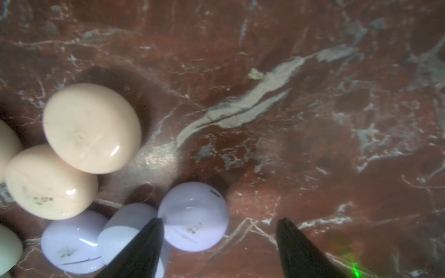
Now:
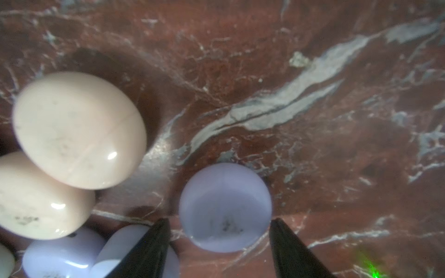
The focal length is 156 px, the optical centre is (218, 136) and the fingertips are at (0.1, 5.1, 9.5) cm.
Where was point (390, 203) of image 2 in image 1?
[346, 191]
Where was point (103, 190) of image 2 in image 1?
[106, 176]
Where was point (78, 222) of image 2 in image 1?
[85, 205]
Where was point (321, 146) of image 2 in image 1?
[281, 140]
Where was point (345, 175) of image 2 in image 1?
[305, 166]
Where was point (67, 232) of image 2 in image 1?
[75, 213]
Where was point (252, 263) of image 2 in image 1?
[235, 250]
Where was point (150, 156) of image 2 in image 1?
[144, 150]
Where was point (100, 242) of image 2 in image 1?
[103, 221]
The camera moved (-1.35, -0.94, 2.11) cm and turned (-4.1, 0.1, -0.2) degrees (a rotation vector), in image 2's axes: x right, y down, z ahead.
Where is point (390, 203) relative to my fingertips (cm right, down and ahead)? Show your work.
Match in image 1: (346, 191)
Lens distortion: small
Without the rotation = (346, 191) rotated by (4.1, -0.1, 0.2) degrees = (343, 179)
Parallax in x = 343 - 390 = -47 px
Pixels from centre = 343 - 218 = 125 px
Depth = (focal length * move right - pixels from centre * move ahead) / parallax = (156 * (-1.35) - 125 * 2.11) / (-47) = (-210.6 - 263.75) / (-47) = -474.35 / (-47) = 10.1 cm
Right of the camera ~ 11.2 cm
Down from the camera ~ 4.0 cm
Offset = (right, down, depth) - fingertips = (11.2, 4.0, 10.1) - (0.1, 5.1, 9.5) = (11.1, -1.1, 0.6) cm
Would closing now pinch that exact spot? no
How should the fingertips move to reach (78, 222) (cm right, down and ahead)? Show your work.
Match in image 1: (85, 205)
Lens distortion: small
Without the rotation = (85, 205) rotated by (4.1, -0.1, 0.2) degrees = (88, 192)
Parallax in y = 192 - 222 = -30 px
Pixels from centre = 192 - 136 = 56 px
Depth = (focal length * move down - pixels from centre * move ahead) / parallax = (156 * (-0.94) - 56 * 2.11) / (-30) = (-146.64 - 118.16) / (-30) = -264.8 / (-30) = 8.8 cm
Right of the camera ~ -7.9 cm
Down from the camera ~ 4.6 cm
Offset = (right, down, depth) - fingertips = (-7.9, 4.6, 8.8) - (0.1, 5.1, 9.5) = (-8.0, -0.5, -0.7) cm
Would closing now pinch that exact spot? no
